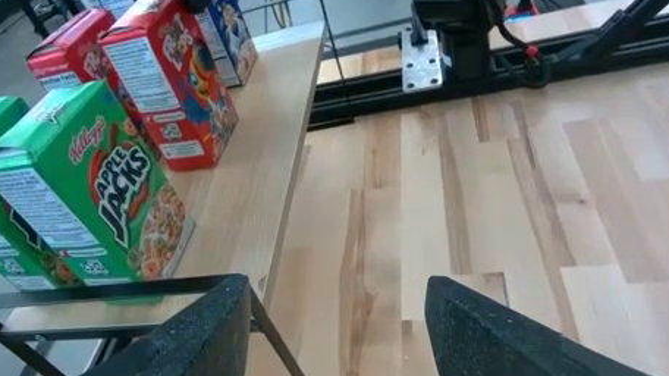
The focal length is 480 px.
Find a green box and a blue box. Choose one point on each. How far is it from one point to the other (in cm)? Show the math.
Green box: at (72, 166), depth ~ 24.4 cm
Blue box: at (225, 31), depth ~ 46.0 cm
Difference across the image ~ 15.9 cm
Depth difference = 46.0 - 24.4 = 21.6 cm
Distance = sqrt(difference across the image**2 + depth difference**2) = sqrt(15.9**2 + 21.6**2) = 26.8 cm
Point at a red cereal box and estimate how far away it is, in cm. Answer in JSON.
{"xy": [68, 62], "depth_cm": 34.4}
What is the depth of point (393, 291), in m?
0.431
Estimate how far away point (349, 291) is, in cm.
44.6
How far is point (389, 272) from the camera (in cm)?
44.8
